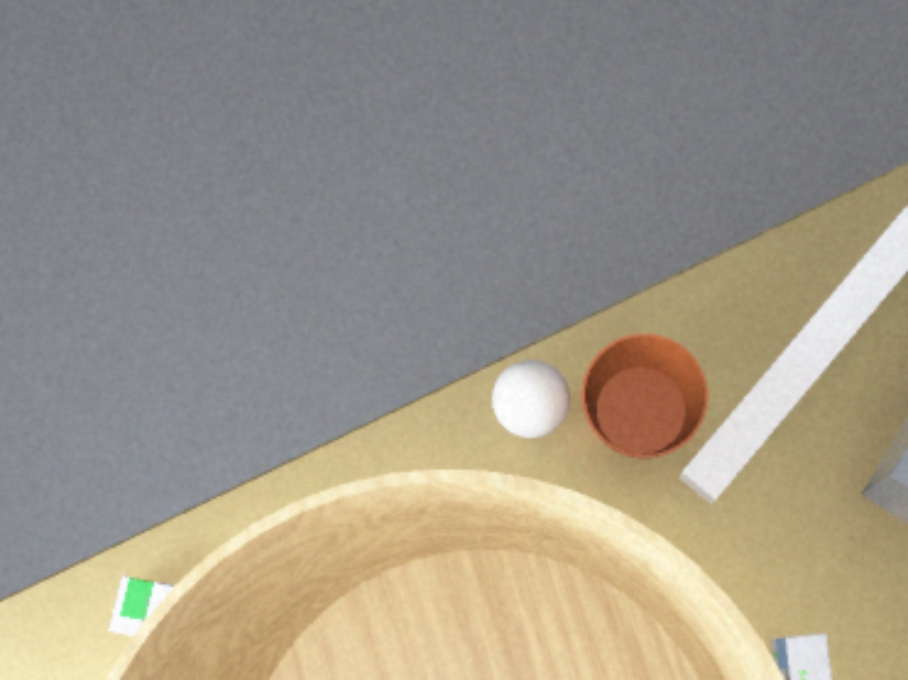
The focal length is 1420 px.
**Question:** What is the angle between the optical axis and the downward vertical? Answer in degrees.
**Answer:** 14 degrees

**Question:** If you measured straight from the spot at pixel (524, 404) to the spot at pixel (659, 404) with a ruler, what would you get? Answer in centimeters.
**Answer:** 8 centimetres

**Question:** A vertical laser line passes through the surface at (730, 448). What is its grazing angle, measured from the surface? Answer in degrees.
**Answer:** 90 degrees

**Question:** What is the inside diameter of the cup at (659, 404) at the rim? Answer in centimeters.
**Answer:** 6 centimetres

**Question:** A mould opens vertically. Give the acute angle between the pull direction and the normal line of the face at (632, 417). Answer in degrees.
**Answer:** 0 degrees

